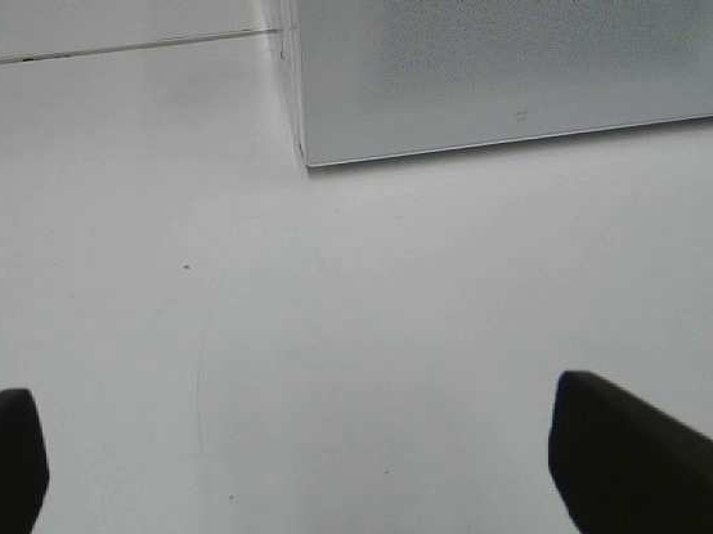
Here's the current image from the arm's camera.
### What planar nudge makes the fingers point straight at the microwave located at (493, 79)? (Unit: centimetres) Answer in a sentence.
The alignment correction needed for the microwave located at (493, 79) in the gripper's own frame is 15 cm to the right and 4 cm up.

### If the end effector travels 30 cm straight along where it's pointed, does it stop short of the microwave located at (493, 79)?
yes

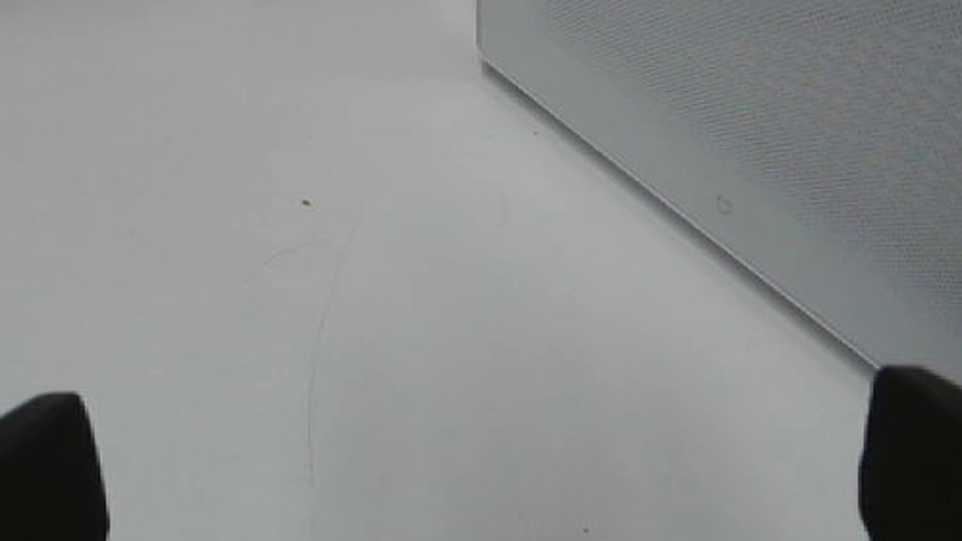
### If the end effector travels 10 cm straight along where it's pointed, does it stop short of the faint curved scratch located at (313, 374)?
yes

